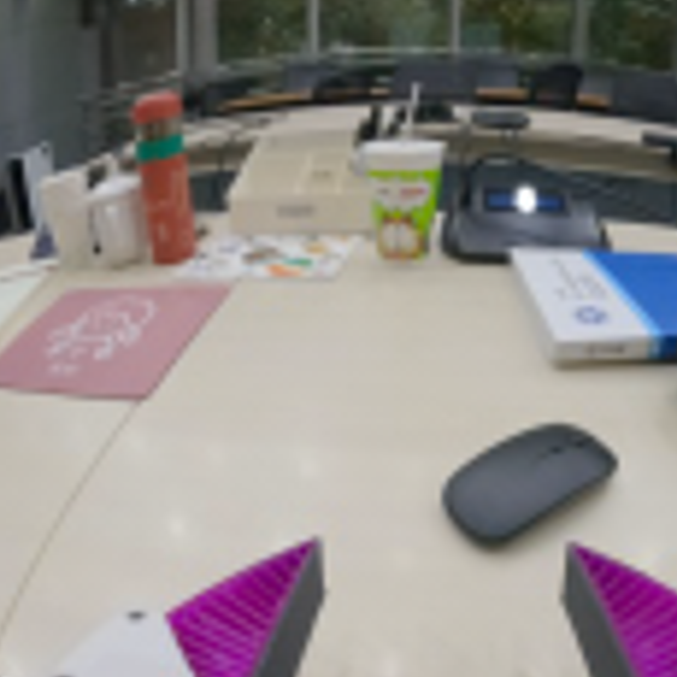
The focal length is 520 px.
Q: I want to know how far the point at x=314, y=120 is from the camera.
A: approx. 1.92 m
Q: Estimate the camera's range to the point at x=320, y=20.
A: approx. 4.43 m
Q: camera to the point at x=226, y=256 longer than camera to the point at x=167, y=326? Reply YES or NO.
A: YES
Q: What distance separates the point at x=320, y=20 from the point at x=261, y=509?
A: approx. 5.27 m
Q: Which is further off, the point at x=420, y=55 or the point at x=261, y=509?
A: the point at x=420, y=55
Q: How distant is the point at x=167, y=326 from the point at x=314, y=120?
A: approx. 1.65 m
